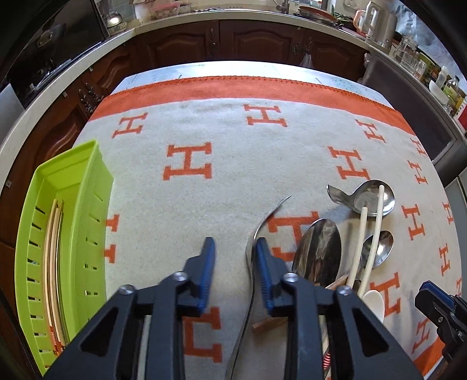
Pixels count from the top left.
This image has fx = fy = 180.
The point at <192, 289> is 1.8 inches above the table.
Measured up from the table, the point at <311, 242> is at 0.9 inches.
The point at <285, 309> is 2.0 inches above the table.
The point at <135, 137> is 0.0 inches above the table.
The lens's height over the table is 5.1 inches.
